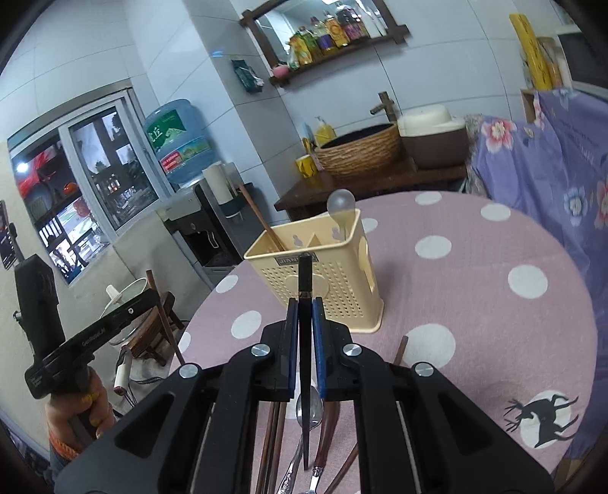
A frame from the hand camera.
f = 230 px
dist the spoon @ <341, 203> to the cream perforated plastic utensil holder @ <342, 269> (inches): 3.2
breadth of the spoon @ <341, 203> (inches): 1.2
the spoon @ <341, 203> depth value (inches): 10.8
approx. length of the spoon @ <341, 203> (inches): 2.3
